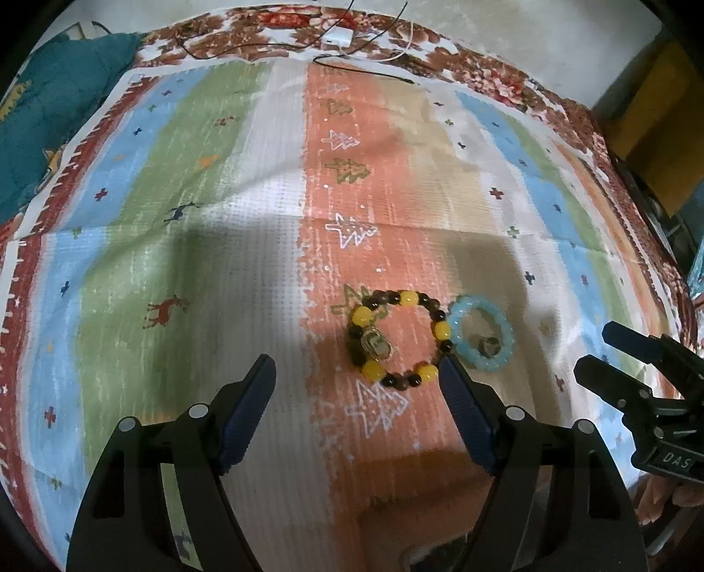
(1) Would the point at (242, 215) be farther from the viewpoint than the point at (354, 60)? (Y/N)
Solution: N
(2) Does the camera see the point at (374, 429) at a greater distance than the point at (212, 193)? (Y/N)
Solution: N
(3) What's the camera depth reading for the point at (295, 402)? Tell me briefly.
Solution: Somewhere near 15.3 cm.
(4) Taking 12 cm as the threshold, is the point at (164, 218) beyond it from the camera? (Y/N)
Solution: Y
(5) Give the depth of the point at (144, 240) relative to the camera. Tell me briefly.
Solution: 16.6 cm.
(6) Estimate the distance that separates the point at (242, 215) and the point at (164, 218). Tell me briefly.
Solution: Estimated: 7.0 cm.
